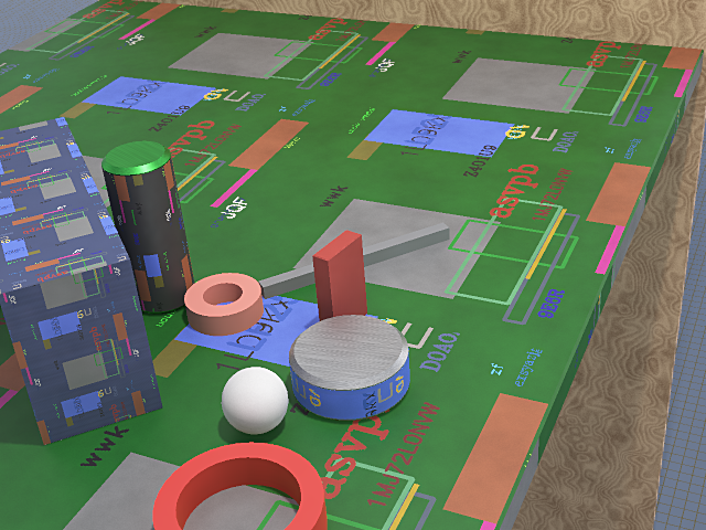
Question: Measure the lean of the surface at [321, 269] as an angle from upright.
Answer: 0 degrees

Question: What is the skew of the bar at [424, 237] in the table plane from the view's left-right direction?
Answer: 26 degrees

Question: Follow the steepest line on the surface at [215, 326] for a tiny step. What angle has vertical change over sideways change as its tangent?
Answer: 90 degrees

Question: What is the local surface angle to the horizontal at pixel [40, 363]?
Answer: 90 degrees

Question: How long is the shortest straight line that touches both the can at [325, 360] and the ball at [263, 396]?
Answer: 0.4 in

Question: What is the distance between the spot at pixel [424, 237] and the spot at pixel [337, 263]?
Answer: 5.9 in

